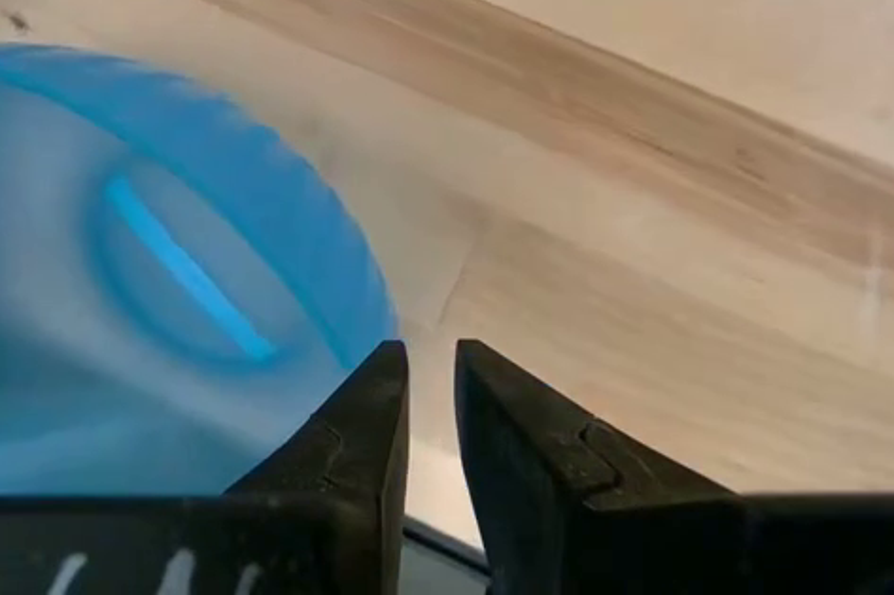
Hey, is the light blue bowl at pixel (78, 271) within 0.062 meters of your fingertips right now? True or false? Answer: False.
